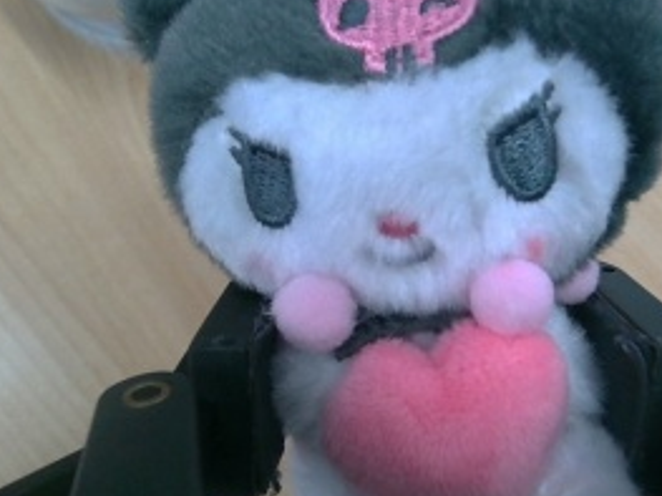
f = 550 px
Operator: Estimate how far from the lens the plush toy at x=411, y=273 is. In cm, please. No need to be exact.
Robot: approximately 7 cm
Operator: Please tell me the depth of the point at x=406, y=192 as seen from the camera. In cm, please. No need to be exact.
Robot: approximately 7 cm
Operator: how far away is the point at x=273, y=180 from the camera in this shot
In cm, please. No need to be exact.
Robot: approximately 7 cm
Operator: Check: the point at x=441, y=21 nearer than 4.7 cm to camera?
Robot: nope
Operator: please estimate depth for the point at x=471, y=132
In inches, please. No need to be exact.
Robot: approximately 3 in
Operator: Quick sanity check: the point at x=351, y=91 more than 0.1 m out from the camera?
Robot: nope
